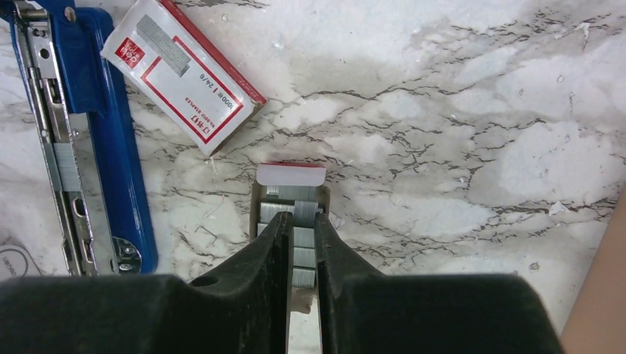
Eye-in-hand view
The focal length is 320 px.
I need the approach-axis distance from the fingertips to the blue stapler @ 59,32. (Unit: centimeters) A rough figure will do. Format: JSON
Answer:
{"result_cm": 5}
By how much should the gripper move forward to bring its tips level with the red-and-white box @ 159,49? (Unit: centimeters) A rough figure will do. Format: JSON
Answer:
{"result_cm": 6}
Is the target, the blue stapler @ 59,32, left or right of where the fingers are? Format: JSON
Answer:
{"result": "left"}
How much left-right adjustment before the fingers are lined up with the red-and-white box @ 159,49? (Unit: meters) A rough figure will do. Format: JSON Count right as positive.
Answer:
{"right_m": -0.06}
